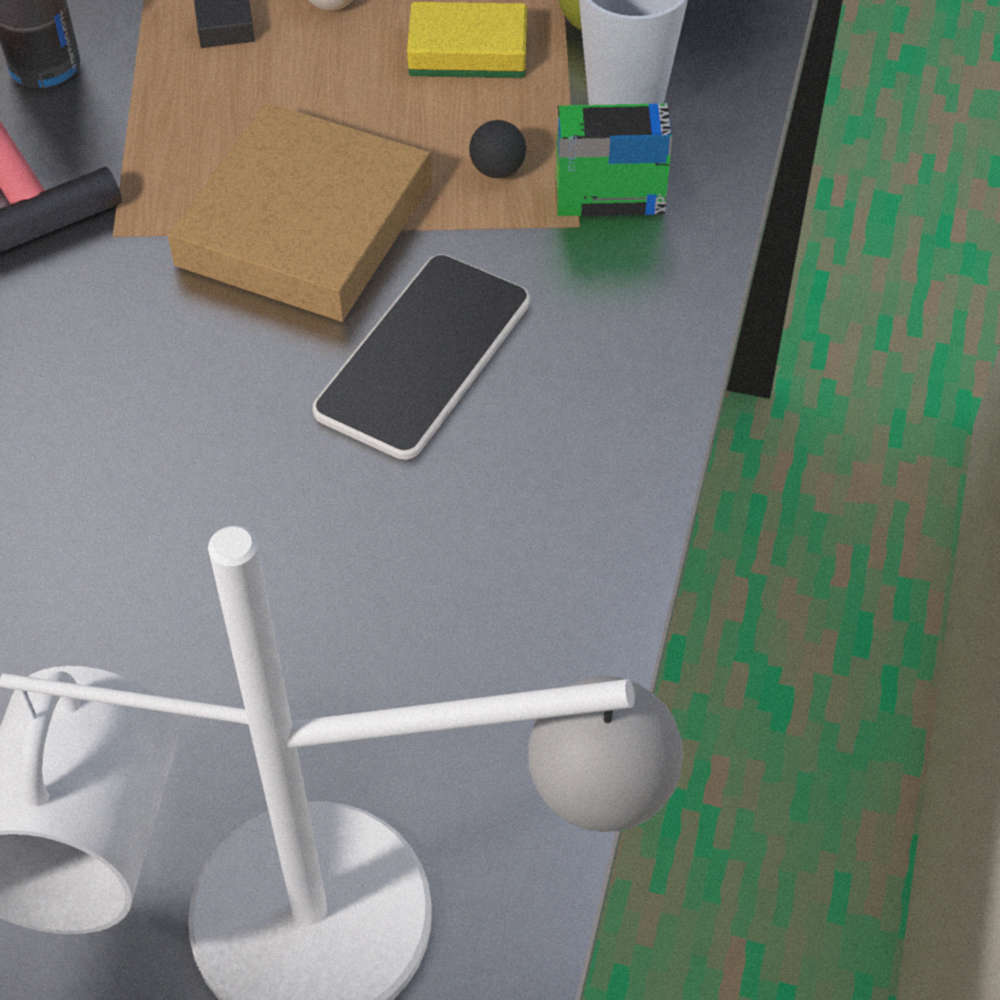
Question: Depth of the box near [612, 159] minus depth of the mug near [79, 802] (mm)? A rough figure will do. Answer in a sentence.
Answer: Compared with the mug near [79, 802], the box near [612, 159] is farther from the lens by 393 millimeters.

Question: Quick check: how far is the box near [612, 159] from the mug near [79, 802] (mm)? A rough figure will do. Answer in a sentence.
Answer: Between the box near [612, 159] and the mug near [79, 802], the distance is 597 millimeters.

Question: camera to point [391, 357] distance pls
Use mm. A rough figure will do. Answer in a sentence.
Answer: In camera coordinates, point [391, 357] has a depth of 1195 millimeters.

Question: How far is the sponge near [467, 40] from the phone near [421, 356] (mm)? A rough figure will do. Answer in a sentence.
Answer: The actual distance between the sponge near [467, 40] and the phone near [421, 356] is close to 285 millimeters.

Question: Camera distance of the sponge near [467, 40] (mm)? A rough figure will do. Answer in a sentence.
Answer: The distance between the lens and the sponge near [467, 40] is 1347 millimeters.

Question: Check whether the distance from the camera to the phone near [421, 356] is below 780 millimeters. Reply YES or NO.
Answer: NO

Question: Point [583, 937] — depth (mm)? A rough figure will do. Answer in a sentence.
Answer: Relative to the camera, point [583, 937] sits at a depth of 974 millimeters.

